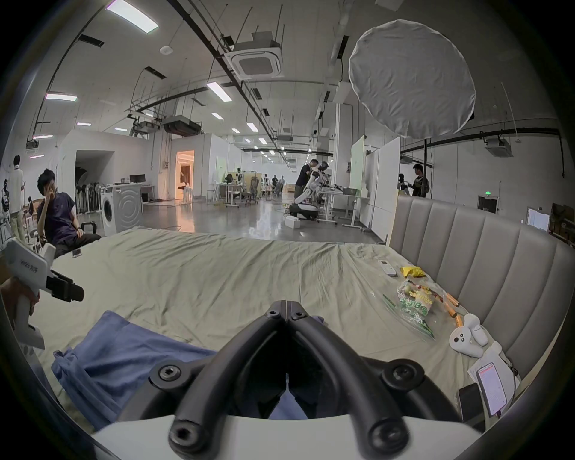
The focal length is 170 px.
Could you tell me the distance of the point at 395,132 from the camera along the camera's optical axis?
909 millimetres

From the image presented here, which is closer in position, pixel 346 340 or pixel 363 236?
pixel 346 340

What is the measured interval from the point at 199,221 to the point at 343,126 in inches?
217.98

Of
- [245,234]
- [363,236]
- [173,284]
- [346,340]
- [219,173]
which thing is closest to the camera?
[346,340]

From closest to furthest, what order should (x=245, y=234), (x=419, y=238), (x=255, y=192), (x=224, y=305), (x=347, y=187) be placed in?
(x=224, y=305), (x=419, y=238), (x=245, y=234), (x=347, y=187), (x=255, y=192)

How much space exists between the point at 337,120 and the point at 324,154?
1703mm

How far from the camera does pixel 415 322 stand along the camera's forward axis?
0.346 m

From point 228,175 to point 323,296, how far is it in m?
6.304

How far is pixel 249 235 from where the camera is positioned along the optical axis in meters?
2.784

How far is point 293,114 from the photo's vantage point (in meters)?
6.628

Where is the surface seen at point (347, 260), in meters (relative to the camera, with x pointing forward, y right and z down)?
(0.789, 0.290, 0.147)

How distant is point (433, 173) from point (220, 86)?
907.8cm

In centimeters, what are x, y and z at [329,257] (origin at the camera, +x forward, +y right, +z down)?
(81.7, 20.6, 13.4)

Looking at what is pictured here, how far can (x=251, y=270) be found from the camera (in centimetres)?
63.9

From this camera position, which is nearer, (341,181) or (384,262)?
(384,262)

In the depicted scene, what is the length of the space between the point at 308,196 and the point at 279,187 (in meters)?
3.153

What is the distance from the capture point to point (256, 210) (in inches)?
200.53

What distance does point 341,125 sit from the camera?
201.96 inches

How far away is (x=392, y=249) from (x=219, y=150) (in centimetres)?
784.3

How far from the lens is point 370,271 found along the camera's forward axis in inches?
26.66

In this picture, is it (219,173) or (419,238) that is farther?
(219,173)

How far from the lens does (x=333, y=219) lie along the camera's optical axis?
4.341 metres

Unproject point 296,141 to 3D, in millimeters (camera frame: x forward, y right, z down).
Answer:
(7256, 397, -4142)
